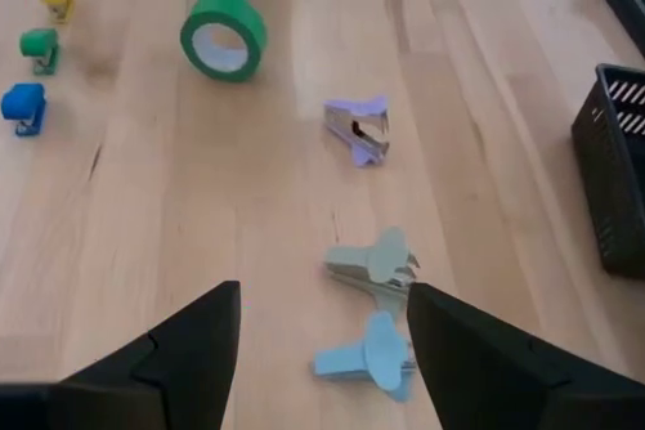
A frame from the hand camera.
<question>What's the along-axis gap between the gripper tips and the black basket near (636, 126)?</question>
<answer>23.9 centimetres</answer>
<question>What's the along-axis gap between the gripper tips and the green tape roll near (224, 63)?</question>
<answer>25.4 centimetres</answer>
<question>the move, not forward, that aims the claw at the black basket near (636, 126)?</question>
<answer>right 26.3 centimetres; up 1.8 centimetres</answer>
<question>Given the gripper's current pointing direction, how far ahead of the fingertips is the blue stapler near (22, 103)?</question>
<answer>20.0 centimetres</answer>
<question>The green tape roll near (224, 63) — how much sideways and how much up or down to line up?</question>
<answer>left 6.2 centimetres; up 6.4 centimetres</answer>
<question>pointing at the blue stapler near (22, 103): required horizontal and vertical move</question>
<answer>left 19.4 centimetres; up 3.8 centimetres</answer>
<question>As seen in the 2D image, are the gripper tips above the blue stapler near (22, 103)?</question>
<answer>no</answer>
